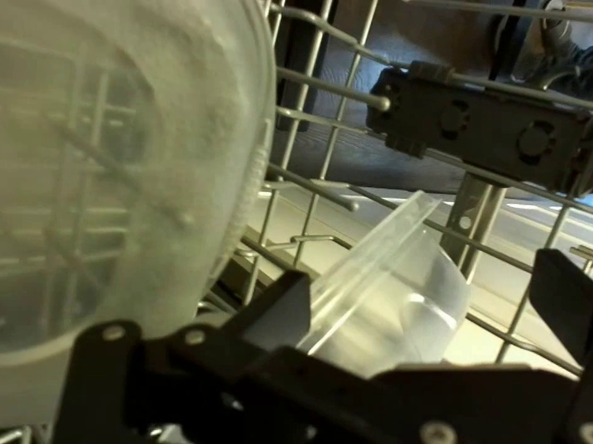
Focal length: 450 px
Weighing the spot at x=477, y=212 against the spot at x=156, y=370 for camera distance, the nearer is the spot at x=156, y=370.
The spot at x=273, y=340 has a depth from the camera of 0.098m.
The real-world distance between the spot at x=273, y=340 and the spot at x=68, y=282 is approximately 0.075m.
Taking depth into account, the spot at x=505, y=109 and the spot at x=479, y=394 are 0.210m apart.
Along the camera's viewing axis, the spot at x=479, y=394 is 0.087m out.
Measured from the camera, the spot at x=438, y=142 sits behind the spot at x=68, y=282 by 0.140m.
